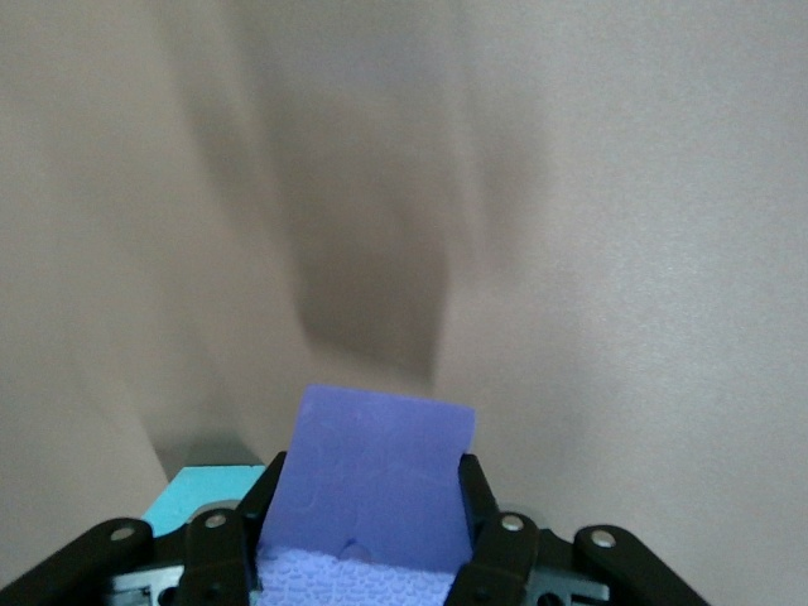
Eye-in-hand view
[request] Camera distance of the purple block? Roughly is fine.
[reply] About 5in.
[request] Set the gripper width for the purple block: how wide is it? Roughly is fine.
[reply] About 2in.
